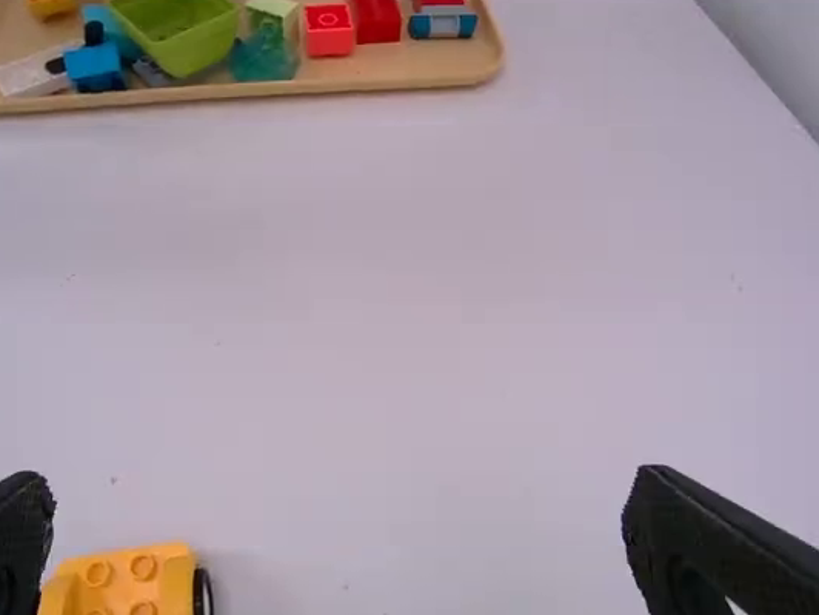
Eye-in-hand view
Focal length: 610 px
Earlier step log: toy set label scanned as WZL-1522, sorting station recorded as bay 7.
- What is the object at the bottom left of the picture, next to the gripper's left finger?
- A yellow toy vehicle with studs
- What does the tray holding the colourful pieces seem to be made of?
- It seems to be made of light-coloured wood.
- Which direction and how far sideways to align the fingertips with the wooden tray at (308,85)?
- left 2.3cm
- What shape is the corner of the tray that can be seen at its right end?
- Rounded
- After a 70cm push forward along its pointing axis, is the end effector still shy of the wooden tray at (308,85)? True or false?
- false
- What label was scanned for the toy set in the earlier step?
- WZL-1522
